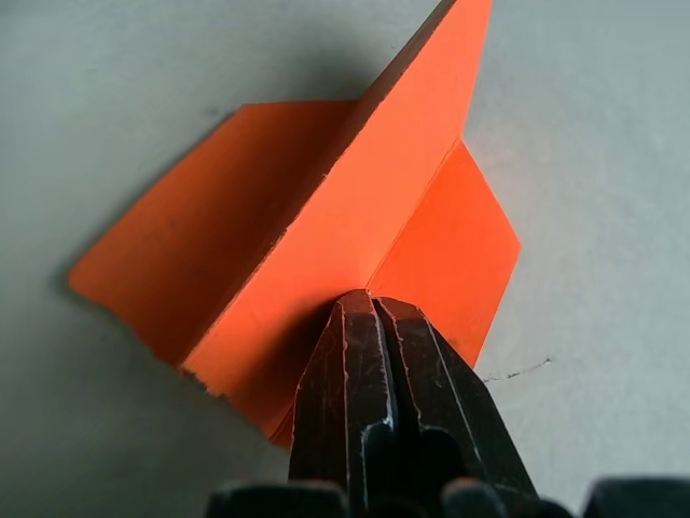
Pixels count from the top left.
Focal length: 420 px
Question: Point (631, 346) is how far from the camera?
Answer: Approx. 112 mm

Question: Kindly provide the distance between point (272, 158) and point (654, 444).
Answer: Approx. 125 mm

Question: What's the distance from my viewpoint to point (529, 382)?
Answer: Approx. 104 mm

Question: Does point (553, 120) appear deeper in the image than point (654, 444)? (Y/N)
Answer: Y

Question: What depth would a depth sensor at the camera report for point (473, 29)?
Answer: Approx. 106 mm

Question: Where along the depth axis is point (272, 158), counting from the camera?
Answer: Approx. 127 mm

